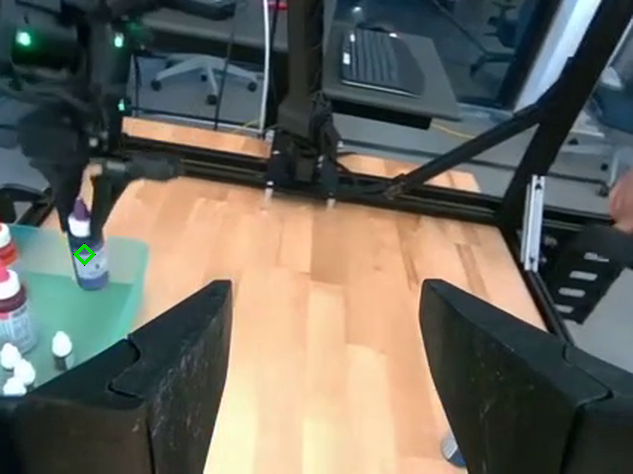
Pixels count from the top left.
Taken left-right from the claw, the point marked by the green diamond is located 215 mm left.
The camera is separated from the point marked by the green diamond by 503 mm.
